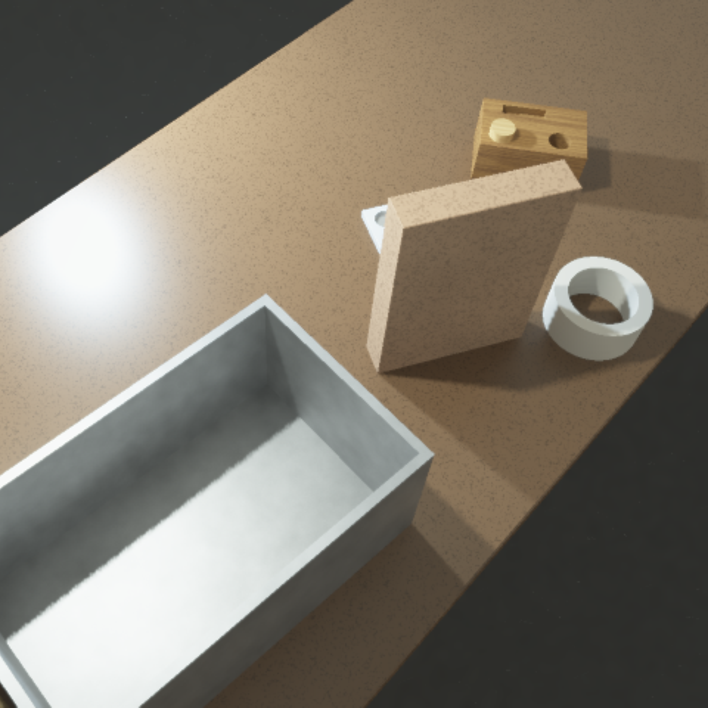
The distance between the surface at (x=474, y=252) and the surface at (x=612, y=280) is 25 centimeters.
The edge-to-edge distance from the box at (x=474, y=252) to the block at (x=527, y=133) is 19 centimeters.
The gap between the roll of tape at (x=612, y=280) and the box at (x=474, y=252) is 3 centimeters.
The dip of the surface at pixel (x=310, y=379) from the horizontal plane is 90°.
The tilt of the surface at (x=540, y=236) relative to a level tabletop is 90°.
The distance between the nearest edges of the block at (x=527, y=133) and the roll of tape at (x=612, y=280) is 14 centimeters.
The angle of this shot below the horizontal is 57°.
